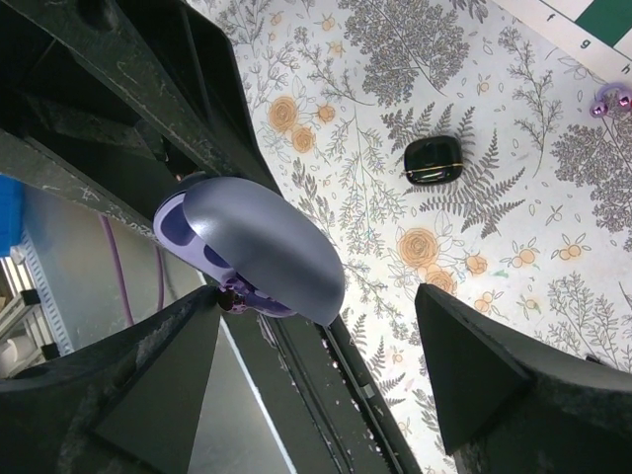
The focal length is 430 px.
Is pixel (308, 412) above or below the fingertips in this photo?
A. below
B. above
A

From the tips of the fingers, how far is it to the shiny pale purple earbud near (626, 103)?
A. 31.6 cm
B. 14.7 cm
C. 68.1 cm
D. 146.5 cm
A

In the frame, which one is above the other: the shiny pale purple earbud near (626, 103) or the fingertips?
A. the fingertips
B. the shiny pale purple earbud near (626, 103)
B

